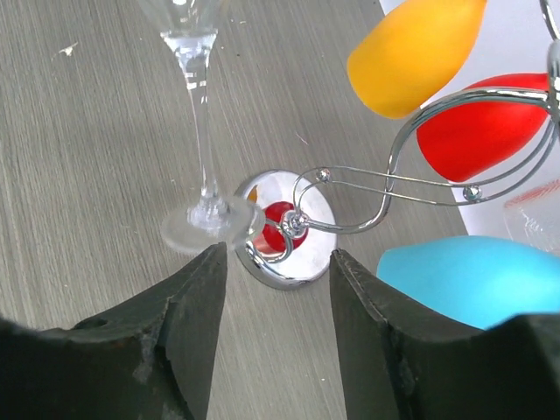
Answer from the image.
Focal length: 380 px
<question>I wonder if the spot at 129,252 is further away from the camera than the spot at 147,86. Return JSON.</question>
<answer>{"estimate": false}</answer>
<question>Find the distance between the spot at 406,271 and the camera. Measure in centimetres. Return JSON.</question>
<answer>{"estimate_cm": 25.5}</answer>
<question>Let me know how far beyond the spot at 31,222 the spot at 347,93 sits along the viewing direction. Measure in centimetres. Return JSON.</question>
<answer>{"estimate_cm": 30.0}</answer>
